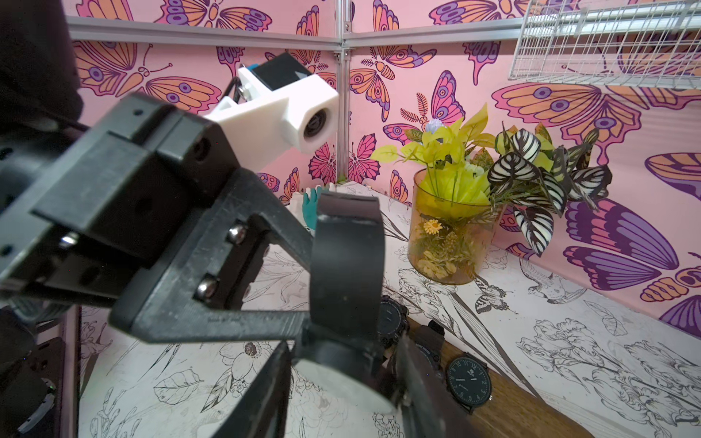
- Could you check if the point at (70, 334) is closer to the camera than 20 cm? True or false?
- false
